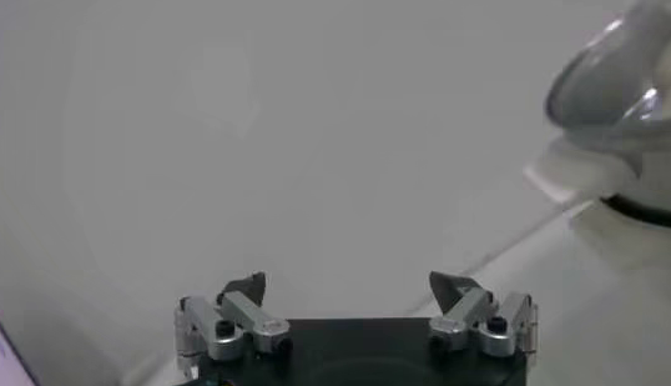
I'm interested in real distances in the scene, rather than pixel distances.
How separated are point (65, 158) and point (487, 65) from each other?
654 mm

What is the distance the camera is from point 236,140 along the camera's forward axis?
0.609m

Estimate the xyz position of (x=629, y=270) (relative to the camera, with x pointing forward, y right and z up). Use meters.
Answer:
(0.271, 0.192, -0.051)

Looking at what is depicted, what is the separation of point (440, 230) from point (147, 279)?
1.587 feet

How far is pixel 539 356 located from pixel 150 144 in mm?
584

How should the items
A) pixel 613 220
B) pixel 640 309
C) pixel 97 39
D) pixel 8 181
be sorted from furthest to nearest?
1. pixel 8 181
2. pixel 97 39
3. pixel 640 309
4. pixel 613 220

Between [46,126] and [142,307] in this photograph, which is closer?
[46,126]

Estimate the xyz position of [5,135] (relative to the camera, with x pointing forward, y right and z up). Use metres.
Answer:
(0.638, -0.531, 0.092)

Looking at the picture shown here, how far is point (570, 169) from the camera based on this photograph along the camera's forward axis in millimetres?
276

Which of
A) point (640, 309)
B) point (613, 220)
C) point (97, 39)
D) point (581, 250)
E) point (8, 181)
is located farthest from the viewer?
point (8, 181)

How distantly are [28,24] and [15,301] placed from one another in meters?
0.476

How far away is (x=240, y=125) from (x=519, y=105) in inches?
15.68

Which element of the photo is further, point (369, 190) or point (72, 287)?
point (72, 287)

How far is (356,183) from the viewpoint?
61.2cm

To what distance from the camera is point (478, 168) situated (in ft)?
1.946

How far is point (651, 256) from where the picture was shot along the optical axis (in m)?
0.263

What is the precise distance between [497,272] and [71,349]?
2.426 ft

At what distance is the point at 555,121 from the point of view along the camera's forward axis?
0.300 meters

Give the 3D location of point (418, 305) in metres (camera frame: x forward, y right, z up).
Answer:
(0.652, 0.130, -0.176)

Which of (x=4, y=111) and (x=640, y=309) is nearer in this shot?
(x=640, y=309)

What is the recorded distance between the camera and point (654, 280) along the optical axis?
40.3cm

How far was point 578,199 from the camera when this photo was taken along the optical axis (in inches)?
10.29

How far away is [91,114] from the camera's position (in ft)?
2.025
